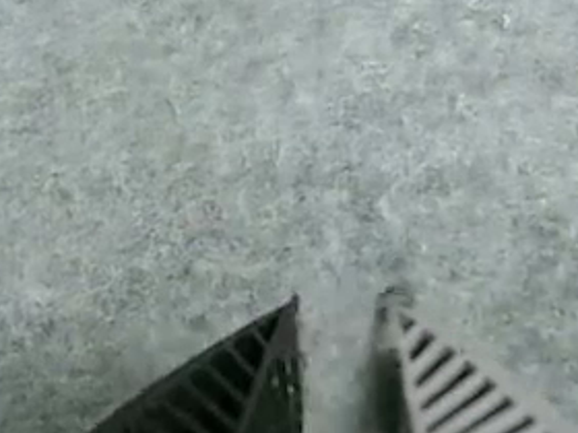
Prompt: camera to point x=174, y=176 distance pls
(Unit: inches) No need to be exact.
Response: That's 10 inches.

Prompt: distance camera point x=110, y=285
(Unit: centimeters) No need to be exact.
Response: Roughly 24 centimeters from the viewpoint.

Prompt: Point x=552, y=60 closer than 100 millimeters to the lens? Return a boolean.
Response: False

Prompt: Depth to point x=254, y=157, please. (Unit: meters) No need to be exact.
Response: Depth: 0.25 meters.

